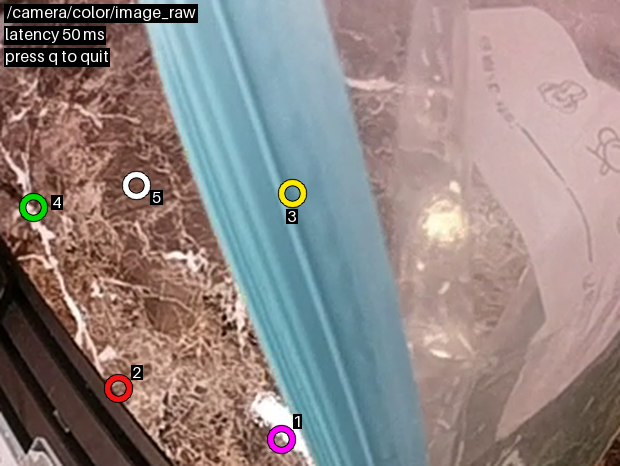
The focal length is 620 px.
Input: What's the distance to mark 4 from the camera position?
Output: around 41.0 cm
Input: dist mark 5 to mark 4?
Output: around 10.7 cm
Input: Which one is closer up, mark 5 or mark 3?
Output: mark 3
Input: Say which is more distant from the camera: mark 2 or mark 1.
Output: mark 2
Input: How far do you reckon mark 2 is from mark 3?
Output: around 29.2 cm
